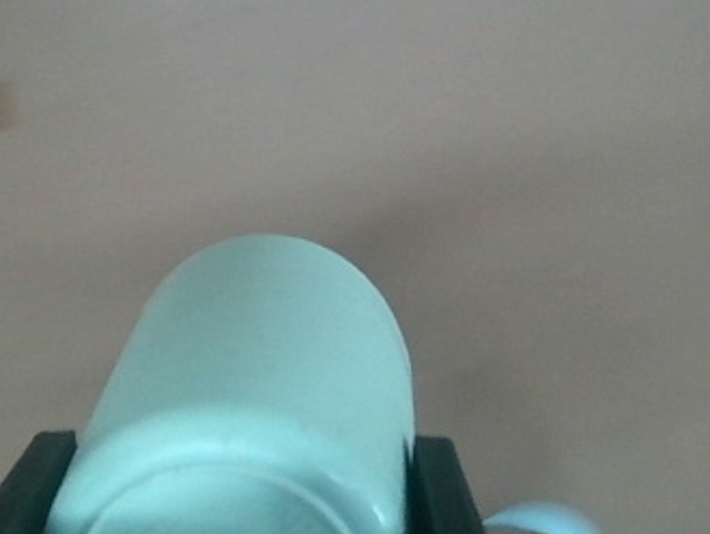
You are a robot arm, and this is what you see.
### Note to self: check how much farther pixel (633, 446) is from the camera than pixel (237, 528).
12.1 inches

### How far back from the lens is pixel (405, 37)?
15.0 inches

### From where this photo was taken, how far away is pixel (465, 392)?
16.8 inches

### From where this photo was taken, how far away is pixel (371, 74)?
15.2 inches

